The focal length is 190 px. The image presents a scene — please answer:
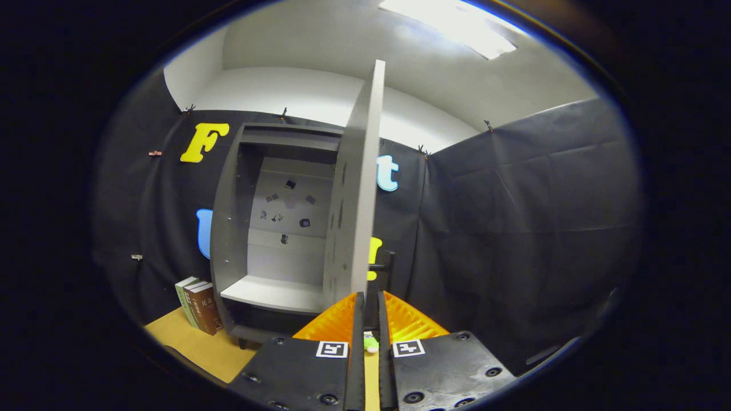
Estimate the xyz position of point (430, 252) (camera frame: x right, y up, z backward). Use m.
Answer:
(0.410, -0.299, -1.177)

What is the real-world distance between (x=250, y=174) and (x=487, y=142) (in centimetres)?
124.7

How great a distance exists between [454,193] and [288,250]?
1.015 metres

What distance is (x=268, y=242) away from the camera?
26.35 inches

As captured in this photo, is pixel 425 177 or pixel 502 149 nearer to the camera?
pixel 502 149

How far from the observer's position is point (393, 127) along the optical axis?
1390mm

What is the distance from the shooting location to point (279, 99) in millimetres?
1057

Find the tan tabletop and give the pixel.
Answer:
(194,346)

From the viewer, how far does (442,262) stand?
1086 millimetres

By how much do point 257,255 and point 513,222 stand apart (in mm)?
1166

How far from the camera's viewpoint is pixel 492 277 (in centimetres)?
75.3

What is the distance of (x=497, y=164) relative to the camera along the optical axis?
837 mm

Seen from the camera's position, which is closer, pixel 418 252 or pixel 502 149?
pixel 502 149

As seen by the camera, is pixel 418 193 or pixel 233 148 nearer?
pixel 233 148

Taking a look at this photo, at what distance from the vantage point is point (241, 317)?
0.538 m

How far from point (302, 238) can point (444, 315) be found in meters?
0.986

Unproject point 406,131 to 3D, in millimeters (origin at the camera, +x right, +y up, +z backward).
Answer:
(319, 798, -1432)

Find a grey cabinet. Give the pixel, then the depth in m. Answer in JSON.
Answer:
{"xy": [228, 228], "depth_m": 0.472}

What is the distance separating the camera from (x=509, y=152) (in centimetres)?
76.1

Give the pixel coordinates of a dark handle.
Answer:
[390,268]

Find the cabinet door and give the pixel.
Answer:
(357, 188)
